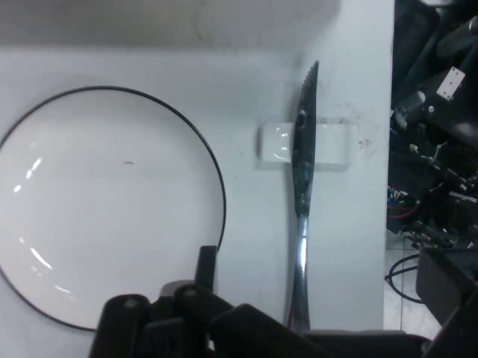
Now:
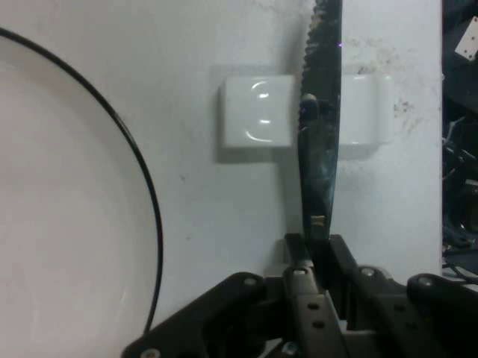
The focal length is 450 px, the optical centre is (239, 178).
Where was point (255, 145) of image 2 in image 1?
[278, 161]
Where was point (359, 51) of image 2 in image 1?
[341, 109]
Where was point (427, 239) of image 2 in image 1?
[377, 220]
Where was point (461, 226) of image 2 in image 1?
[444, 229]
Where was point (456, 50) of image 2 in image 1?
[437, 91]
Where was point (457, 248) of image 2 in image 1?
[441, 247]
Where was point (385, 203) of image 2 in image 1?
[353, 198]
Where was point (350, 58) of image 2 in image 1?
[335, 113]
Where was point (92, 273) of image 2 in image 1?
[183, 229]
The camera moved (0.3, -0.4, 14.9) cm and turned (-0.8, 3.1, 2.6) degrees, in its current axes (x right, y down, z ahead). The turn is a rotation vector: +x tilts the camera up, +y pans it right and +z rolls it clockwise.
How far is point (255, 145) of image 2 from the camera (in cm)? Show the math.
Match in image 1: (278, 161)
Lens distortion: small
With the camera's turn undone = (278, 161) rotated by (0.8, -3.1, -2.6) degrees = (253, 154)
Disparity in y = 154 - 145 = 9 px, too small to triangulate
Estimated depth ≈ 18.7 cm
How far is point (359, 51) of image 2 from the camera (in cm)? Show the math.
Match in image 1: (341, 109)
Lens distortion: small
With the camera's turn undone = (341, 109) rotated by (0.8, -3.1, -2.6) degrees = (313, 99)
Disparity in y = 99 - 51 = 48 px
Pixels from centre = 99 - 178 = -79 px
Depth = (focal length · move down - pixels from centre · move ahead) / disparity = (450 · (-0.4) - (-79) · 14.9) / 48 = (-180 - (-1177.1)) / 48 = 997.1 / 48 = 20.8 cm
